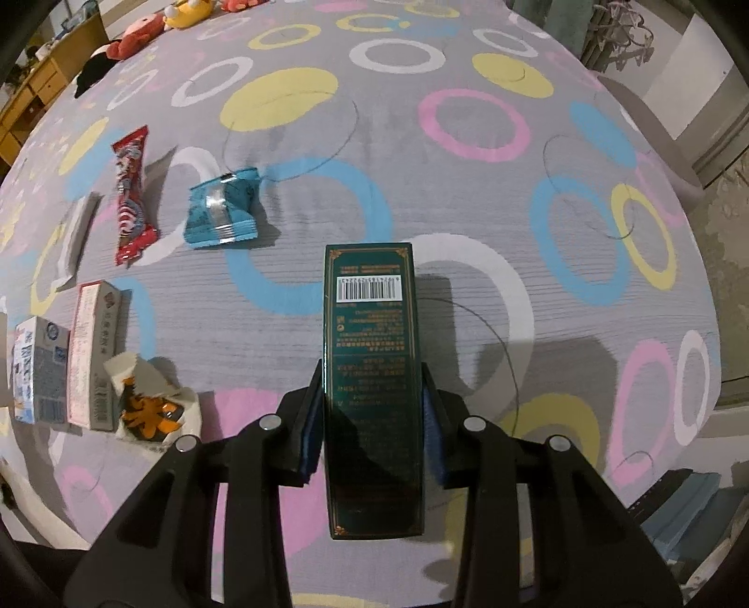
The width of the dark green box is 3.4cm.
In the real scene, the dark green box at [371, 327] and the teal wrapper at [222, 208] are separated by 11.0cm, point to point.
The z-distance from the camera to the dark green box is 10.4cm.
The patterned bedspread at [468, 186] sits 17.5cm from the camera.
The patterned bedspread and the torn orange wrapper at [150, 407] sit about 23.8cm from each other.
